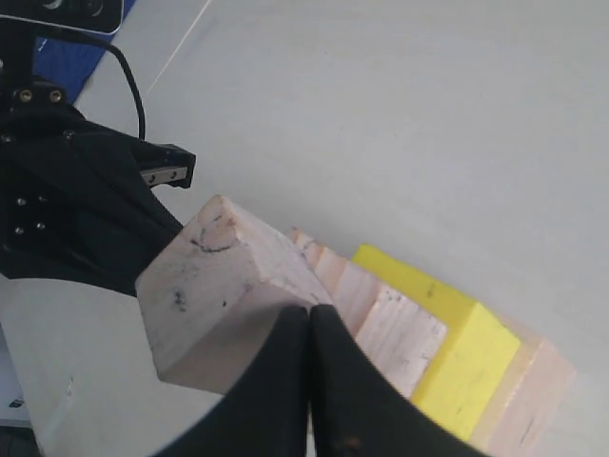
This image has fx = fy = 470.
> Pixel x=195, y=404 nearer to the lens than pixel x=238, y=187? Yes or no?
Yes.
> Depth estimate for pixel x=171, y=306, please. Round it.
~0.13 metres.
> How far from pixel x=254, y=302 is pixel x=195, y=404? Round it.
~0.35 metres.
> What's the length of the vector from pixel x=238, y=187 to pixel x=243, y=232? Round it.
~0.40 metres.
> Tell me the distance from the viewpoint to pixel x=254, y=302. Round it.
~0.12 metres.
